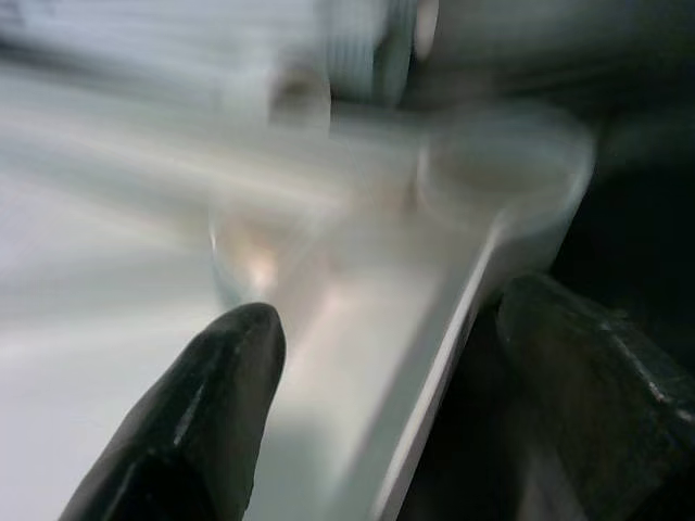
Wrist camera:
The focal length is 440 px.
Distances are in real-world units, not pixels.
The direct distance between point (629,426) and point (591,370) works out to 1.0 cm.
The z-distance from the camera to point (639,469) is 6.1 cm.
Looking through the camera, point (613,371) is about 6.6 cm away.
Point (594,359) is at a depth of 7.0 cm.
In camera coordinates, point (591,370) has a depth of 7.1 cm.
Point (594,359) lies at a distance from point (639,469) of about 1.6 cm.
